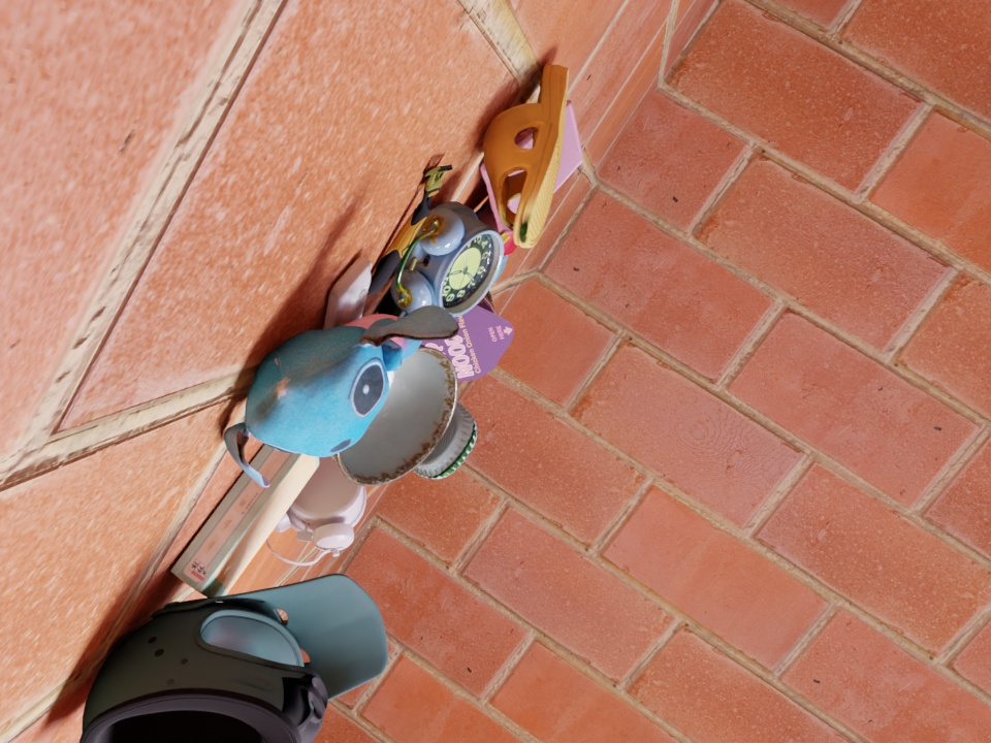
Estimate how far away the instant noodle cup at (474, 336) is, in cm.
130.0
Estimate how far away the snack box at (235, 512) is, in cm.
99.1
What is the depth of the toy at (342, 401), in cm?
78.4
